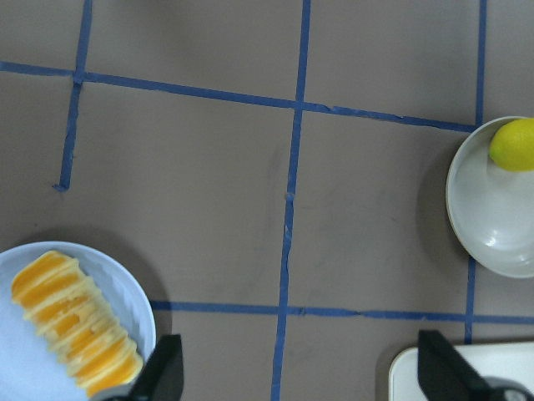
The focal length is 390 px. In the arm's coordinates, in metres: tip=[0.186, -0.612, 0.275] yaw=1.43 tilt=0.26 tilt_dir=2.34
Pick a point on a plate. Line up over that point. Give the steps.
Plate: pixel (490, 200)
Spot straight below the gripper: (241, 279)
Gap right in the picture: about 0.314 m
Gap up in the picture: about 0.089 m
Picture right, in the arm's axes = (cos(yaw), sin(yaw)) = (cos(1.43), sin(1.43)) = (0.140, 0.990)
Picture up, in the arm's axes = (-sin(yaw), cos(yaw)) = (-0.990, 0.140)
Move = gap right * picture right + gap up * picture up = 0.314 * (0.140, 0.990) + 0.089 * (-0.990, 0.140) = (-0.044, 0.323) m
New position = tip + move = (0.186, -0.612) + (-0.044, 0.323) = (0.142, -0.289) m
Distance to move = sqrt((-0.044)^2 + 0.323^2) = 0.326 m
Lined up to begin with (within 0.02 m)? 0.326 >= 0.02, so no
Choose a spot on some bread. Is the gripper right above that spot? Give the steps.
Bread: pixel (60, 298)
Spot straight below the gripper: (241, 279)
Gap right in the picture: about -0.176 m
Gap up in the picture: about -0.009 m
Picture right, in the arm's axes = (cos(yaw), sin(yaw)) = (cos(1.43), sin(1.43)) = (0.140, 0.990)
Picture up, in the arm's axes = (-sin(yaw), cos(yaw)) = (-0.990, 0.140)
Move = gap right * picture right + gap up * picture up = -0.176 * (0.140, 0.990) + (-0.009) * (-0.990, 0.140) = (-0.016, -0.175) m
New position = tip + move = (0.186, -0.612) + (-0.016, -0.175) = (0.170, -0.787) m
Distance to move = sqrt((-0.016)^2 + (-0.175)^2) = 0.176 m
Lined up (within 0.02 m)? 0.176 >= 0.02, so no
